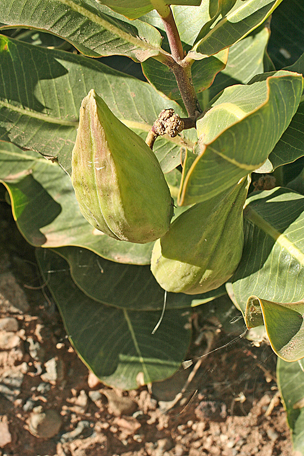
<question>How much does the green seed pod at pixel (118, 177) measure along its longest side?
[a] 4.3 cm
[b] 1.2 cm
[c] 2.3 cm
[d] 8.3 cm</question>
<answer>[d]</answer>
